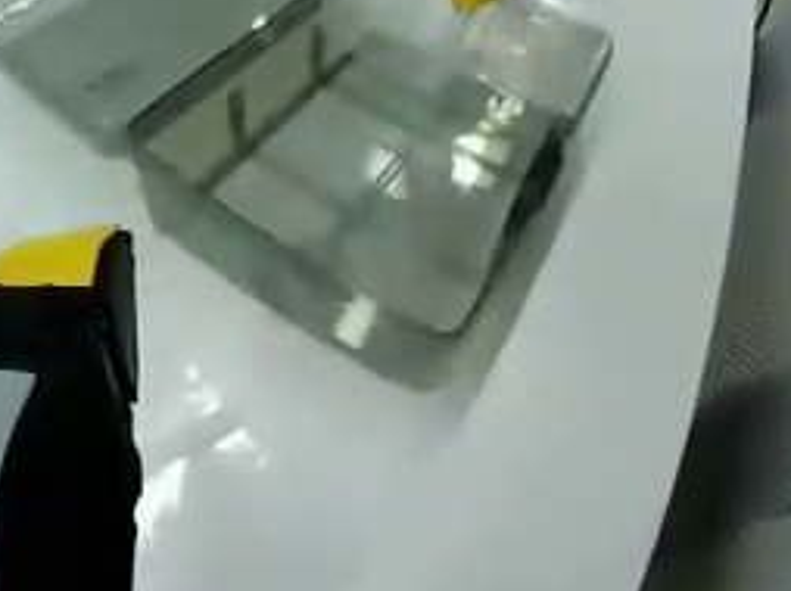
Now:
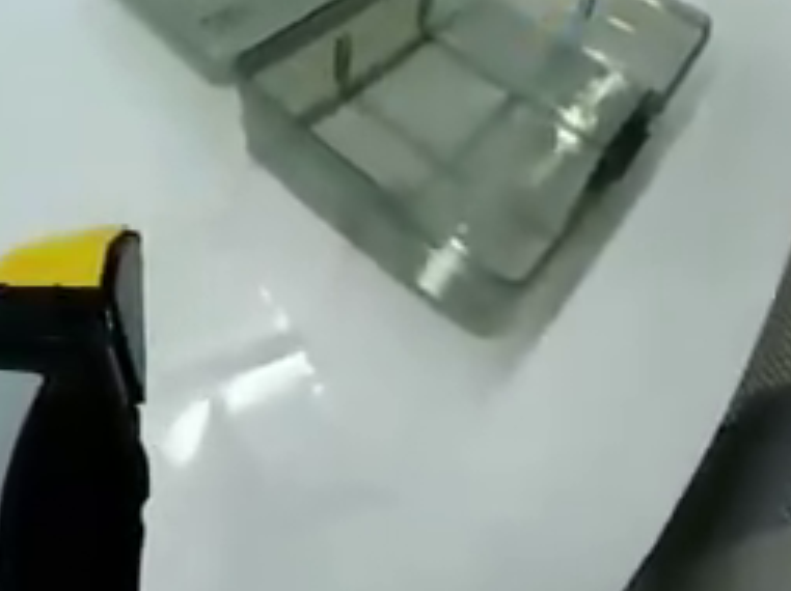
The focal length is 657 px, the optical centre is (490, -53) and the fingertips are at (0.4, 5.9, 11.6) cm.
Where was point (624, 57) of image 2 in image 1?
[525, 83]
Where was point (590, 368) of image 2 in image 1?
[537, 409]
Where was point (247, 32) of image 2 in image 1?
[136, 95]
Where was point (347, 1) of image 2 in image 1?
[237, 51]
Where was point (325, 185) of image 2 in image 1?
[232, 249]
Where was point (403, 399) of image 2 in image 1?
[347, 463]
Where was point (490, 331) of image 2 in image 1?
[426, 384]
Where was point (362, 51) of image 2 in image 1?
[257, 103]
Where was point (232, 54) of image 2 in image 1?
[122, 120]
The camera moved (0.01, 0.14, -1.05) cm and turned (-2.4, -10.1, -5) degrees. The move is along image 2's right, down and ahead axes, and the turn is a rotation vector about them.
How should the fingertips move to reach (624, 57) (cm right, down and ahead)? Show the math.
Match in image 1: (525, 83)
Lens distortion: small
Corrected for the turn = (525, 83) rotated by (2.4, 10.1, 5) degrees = (631, 65)
Parallax in y = 65 - 57 = 8 px, too small to triangulate
Estimated depth ~ 29.5 cm
Right of the camera ~ 6.2 cm
Down from the camera ~ 5.1 cm
From the fingertips = (right, down, depth) - fingertips = (6.2, 5.1, 29.5) - (0.4, 5.9, 11.6) = (5.8, -0.8, 17.9) cm
If I closed now, would that point be between the fingertips? no
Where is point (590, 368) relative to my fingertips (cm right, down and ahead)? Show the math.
Match in image 1: (537, 409)
Lens distortion: too large to triangulate
Estimated depth ~ 18.0 cm
Right of the camera ~ 3.3 cm
Down from the camera ~ 13.7 cm
From the fingertips = (right, down, depth) - fingertips = (3.3, 13.7, 18.0) - (0.4, 5.9, 11.6) = (2.9, 7.8, 6.4) cm
If I closed now, would that point be between the fingertips? no
